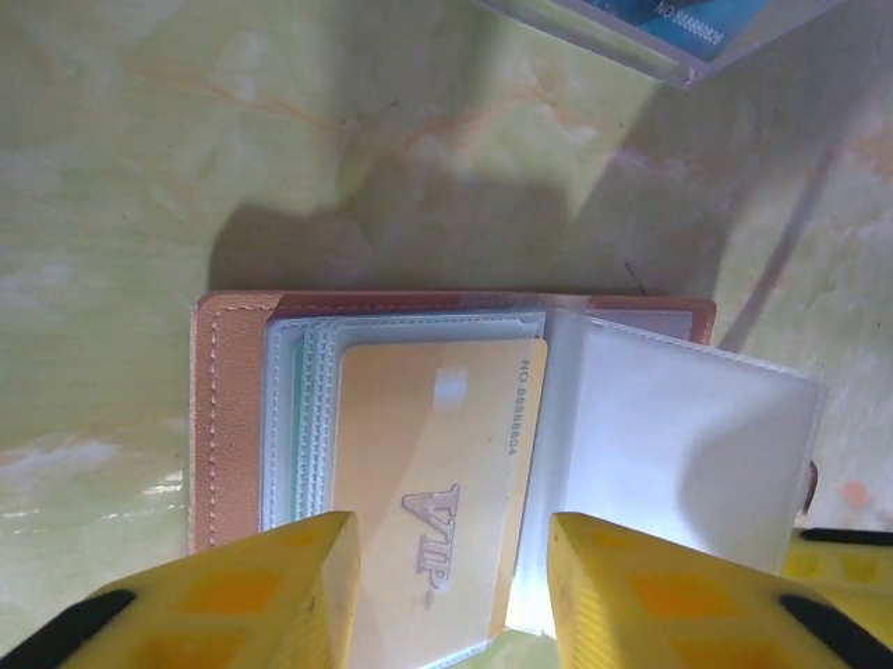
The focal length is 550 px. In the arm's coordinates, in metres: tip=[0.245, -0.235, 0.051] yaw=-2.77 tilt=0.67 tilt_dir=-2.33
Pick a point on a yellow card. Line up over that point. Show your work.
Yellow card: at (436, 417)
Going straight down, the gripper lands at: (382, 450)
Gap right in the picture ≈ 0.014 m
Gap up in the picture ≈ 0.004 m
Picture right, in the arm's axes = (cos(yaw), sin(yaw)) = (cos(-2.77), sin(-2.77)) = (-0.932, -0.363)
Picture up, in the arm's axes = (-sin(yaw), cos(yaw)) = (0.363, -0.932)
Move = gap right · picture right + gap up · picture up = 0.014 · (-0.932, -0.363) + 0.004 · (0.363, -0.932) = (-0.012, -0.009) m
Target = tip + move = (0.245, -0.235) + (-0.012, -0.009) = (0.233, -0.244) m
Length of the move = √((-0.012)² + (-0.009)²) = 0.015 m
Lined up to begin with (within 0.02 m)? 0.015 < 0.02, so yes
